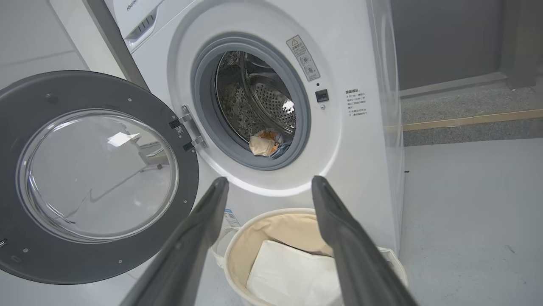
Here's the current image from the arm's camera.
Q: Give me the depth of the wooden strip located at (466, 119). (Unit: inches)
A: Maybe 32.0 in.
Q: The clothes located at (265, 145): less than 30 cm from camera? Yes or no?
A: No
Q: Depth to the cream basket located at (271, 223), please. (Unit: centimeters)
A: 58.6 cm.
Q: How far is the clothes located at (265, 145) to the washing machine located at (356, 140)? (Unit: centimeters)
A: Roughly 29.4 cm in a straight line.
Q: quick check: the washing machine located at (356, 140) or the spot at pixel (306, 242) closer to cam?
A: It's the washing machine located at (356, 140).
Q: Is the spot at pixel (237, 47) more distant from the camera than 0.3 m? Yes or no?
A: Yes
